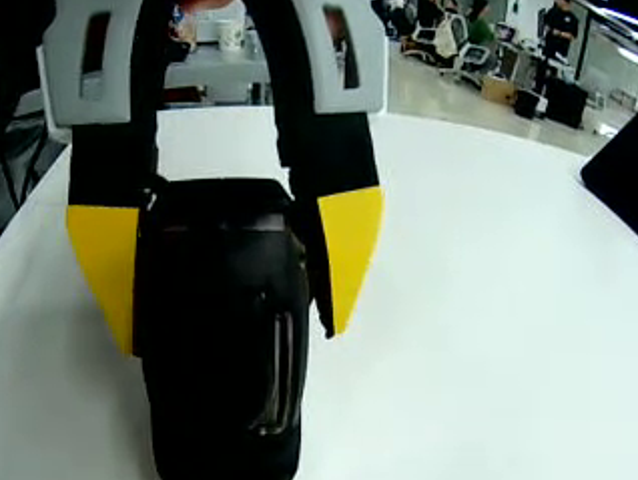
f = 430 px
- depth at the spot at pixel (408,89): 3.711 m
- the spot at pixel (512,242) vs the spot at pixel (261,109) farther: the spot at pixel (261,109)
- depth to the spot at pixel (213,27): 1.006 m
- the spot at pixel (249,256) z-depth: 0.098 m
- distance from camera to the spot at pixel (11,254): 0.214 m
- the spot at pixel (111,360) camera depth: 0.160 m
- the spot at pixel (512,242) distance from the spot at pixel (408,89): 3.758 m
